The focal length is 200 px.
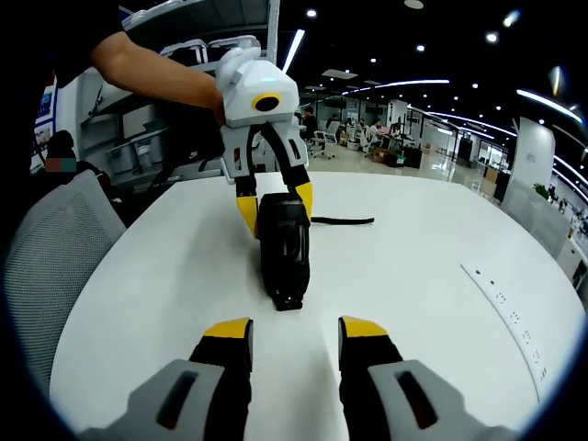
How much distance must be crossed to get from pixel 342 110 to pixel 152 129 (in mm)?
5607

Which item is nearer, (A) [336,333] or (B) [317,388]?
(B) [317,388]

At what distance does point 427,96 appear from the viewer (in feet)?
12.894

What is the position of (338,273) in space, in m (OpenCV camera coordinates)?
(0.047, 0.053, 0.216)

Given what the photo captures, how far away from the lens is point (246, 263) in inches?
8.87

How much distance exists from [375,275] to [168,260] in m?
0.266

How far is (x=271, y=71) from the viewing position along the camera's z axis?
0.447 ft

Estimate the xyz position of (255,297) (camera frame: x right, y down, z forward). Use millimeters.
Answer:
(-42, 70, 183)

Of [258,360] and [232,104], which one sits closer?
[258,360]

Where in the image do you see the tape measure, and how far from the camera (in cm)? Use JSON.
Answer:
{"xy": [286, 243], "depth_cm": 16.4}

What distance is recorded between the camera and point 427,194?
46.5cm

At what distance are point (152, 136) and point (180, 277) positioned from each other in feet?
4.265

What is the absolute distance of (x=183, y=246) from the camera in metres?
0.246

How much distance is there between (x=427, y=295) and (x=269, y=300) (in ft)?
0.584

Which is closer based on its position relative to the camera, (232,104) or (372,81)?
(232,104)

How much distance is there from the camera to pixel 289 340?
14.5 cm

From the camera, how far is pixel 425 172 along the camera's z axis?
358.9 centimetres

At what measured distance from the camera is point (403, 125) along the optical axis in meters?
4.310
